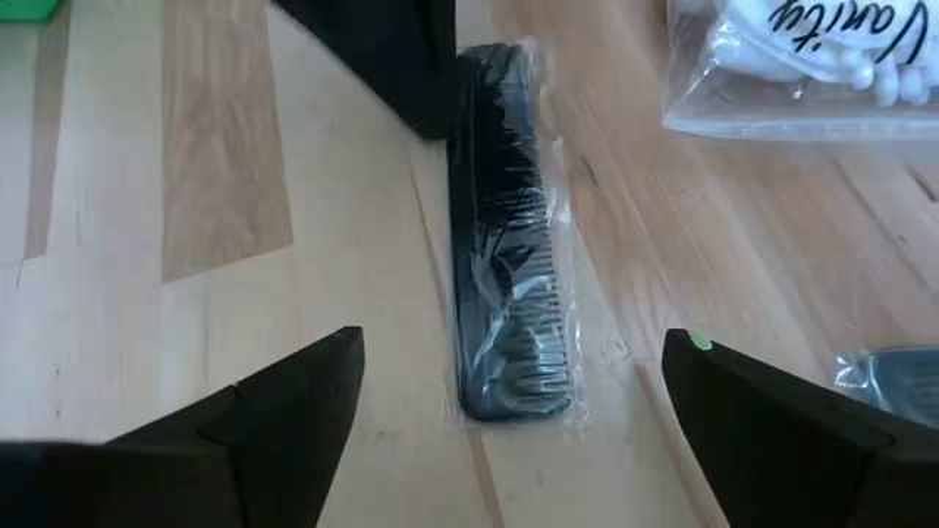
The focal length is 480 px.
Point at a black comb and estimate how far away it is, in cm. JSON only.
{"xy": [506, 264], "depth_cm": 14.0}
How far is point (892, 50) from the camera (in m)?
0.134
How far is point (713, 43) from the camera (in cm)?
14.5
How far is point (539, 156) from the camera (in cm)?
15.2
